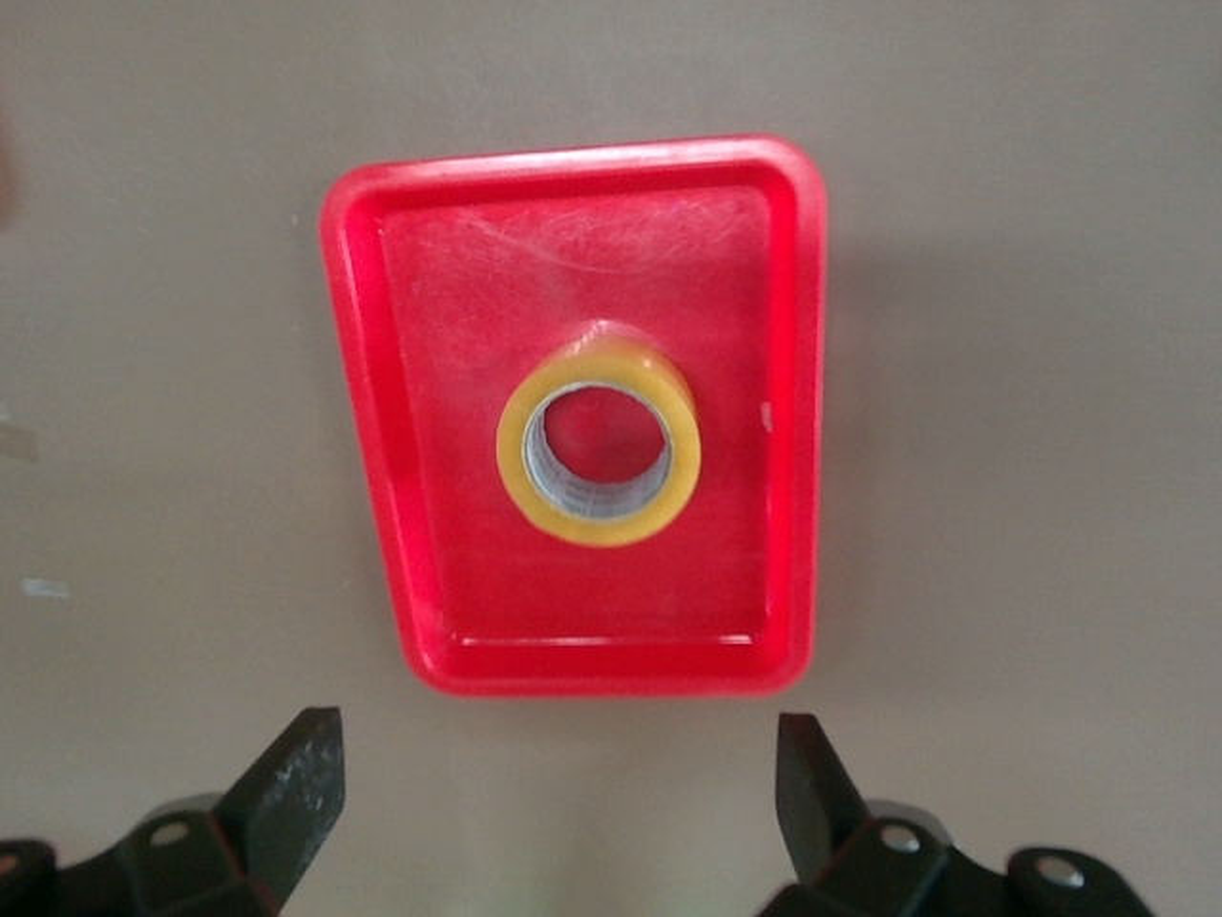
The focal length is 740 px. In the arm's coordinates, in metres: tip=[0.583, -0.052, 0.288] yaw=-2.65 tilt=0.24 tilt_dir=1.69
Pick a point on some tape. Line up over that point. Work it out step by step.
Tape: at (600, 459)
Going straight down, the gripper lands at: (635, 396)
Gap right in the picture: about -0.022 m
Gap up in the picture: about -0.041 m
Picture right, in the arm's axes = (cos(yaw), sin(yaw)) = (cos(-2.65), sin(-2.65)) = (-0.882, -0.472)
Picture up, in the arm's axes = (-sin(yaw), cos(yaw)) = (0.472, -0.882)
Move = gap right * picture right + gap up * picture up = -0.022 * (-0.882, -0.472) + (-0.041) * (0.472, -0.882) = (0.000, 0.047) m
Target = tip + move = (0.583, -0.052) + (0.000, 0.047) = (0.583, -0.005) m
Distance to move = sqrt(0.000^2 + 0.047^2) = 0.047 m
Lined up to begin with (within 0.02 m)? 0.047 >= 0.02, so no
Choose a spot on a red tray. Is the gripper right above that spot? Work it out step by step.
Red tray: at (573, 658)
Going straight down, the gripper lands at: (635, 396)
Gap right in the picture: about -0.042 m
Gap up in the picture: about -0.182 m
Picture right, in the arm's axes = (cos(yaw), sin(yaw)) = (cos(-2.65), sin(-2.65)) = (-0.882, -0.472)
Picture up, in the arm's axes = (-sin(yaw), cos(yaw)) = (0.472, -0.882)
Move = gap right * picture right + gap up * picture up = -0.042 * (-0.882, -0.472) + (-0.182) * (0.472, -0.882) = (-0.049, 0.180) m
Target = tip + move = (0.583, -0.052) + (-0.049, 0.180) = (0.534, 0.128) m
Distance to move = sqrt((-0.049)^2 + 0.180^2) = 0.187 m
Lined up (within 0.02 m)? 0.187 >= 0.02, so no
